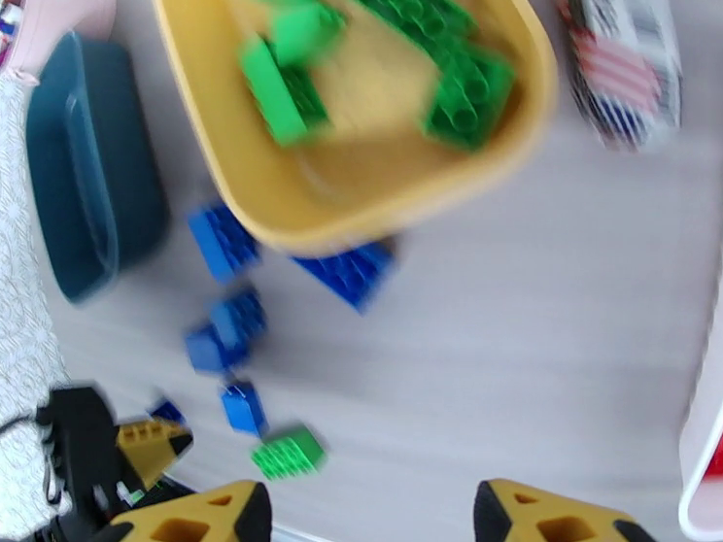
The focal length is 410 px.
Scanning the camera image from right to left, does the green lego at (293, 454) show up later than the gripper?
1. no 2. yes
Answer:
2
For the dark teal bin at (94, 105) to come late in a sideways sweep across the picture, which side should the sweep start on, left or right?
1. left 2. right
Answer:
2
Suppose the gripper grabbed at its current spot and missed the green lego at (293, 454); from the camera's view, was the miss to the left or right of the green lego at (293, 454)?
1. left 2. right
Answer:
2
